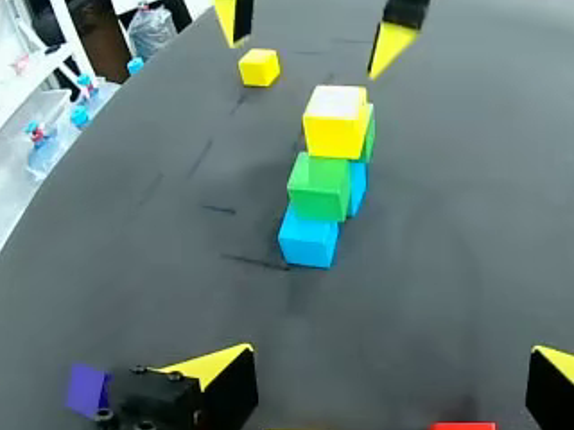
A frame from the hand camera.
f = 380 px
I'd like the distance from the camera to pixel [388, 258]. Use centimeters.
23.5 cm

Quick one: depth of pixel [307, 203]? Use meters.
0.218 m

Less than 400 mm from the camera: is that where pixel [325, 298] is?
yes

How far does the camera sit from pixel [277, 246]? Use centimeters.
26.1 cm

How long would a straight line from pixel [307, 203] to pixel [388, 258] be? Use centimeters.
6.6 cm

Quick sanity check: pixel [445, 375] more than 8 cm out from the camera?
yes

